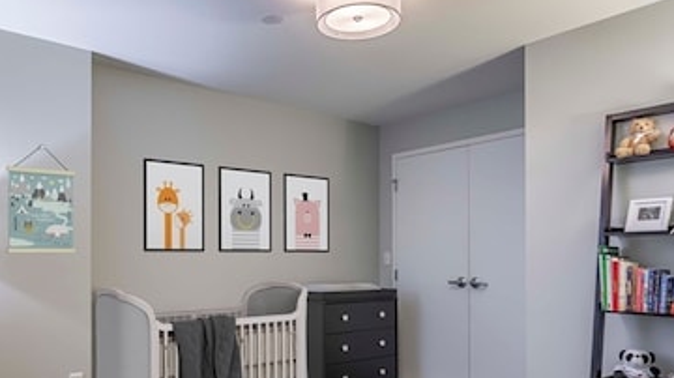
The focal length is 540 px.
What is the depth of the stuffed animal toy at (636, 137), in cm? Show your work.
Edges: (649, 116), (625, 158)
Actual size: about 21.8 cm
Size in pixels = sqrt((649 - 625)^2 + (158 - 116)^2) = 48 px
Depth = focal length * actual size / size in pixels = 540 * 21.8 / 48 = 245.2 cm
